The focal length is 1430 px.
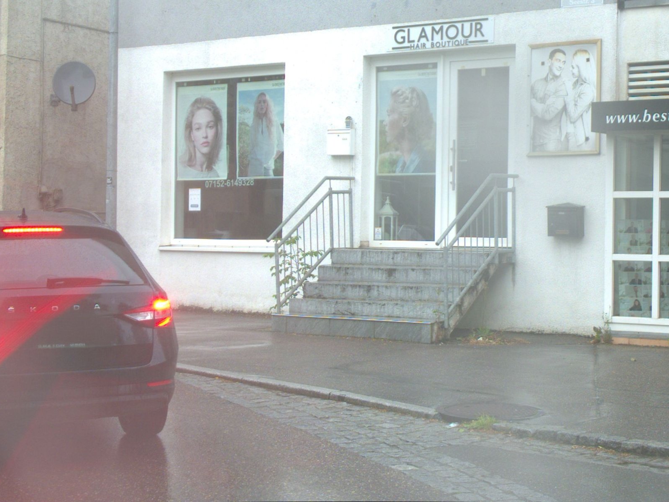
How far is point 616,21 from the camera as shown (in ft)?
51.5

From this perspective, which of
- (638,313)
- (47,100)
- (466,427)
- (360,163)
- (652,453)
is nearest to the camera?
(652,453)

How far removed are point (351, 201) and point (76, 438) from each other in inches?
388

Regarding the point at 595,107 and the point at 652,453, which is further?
the point at 595,107

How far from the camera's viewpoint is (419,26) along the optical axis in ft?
56.6

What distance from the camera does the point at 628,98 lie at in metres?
15.6

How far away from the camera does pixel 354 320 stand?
1567 centimetres

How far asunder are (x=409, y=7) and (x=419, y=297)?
3724 millimetres

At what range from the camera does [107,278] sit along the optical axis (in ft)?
27.0

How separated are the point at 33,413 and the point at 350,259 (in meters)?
9.25

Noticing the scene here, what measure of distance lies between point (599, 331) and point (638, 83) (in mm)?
2734

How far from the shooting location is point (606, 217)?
1576 centimetres

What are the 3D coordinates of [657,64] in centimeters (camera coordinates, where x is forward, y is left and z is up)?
(1558, -353, 202)

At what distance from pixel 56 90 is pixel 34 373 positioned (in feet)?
49.0

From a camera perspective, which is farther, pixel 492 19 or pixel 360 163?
pixel 360 163

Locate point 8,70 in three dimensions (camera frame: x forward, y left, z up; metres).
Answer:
(21.84, 4.97, 2.72)

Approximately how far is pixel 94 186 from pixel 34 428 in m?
15.4

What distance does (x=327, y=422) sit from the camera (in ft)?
33.5

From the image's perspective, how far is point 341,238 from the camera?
58.6 feet

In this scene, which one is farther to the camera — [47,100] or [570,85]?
[47,100]

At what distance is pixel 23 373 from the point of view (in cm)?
812

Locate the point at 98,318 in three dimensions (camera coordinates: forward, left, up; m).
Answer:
(8.31, 1.37, -0.39)

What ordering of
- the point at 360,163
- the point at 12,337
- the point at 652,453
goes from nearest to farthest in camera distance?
the point at 12,337
the point at 652,453
the point at 360,163
